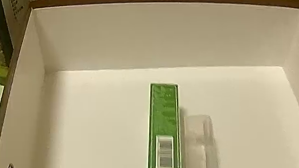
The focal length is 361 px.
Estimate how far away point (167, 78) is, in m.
0.469
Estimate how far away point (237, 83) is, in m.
0.465
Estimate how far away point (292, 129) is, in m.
0.418
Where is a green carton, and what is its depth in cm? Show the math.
Pixel: (163, 132)
Endpoints: (149, 135), (179, 135)
Apparent span = 179 - 149 = 30 px
True span: about 2.9 cm
Depth = focal length * true span / apparent span = 361 * 2.9 / 30 = 34.9 cm
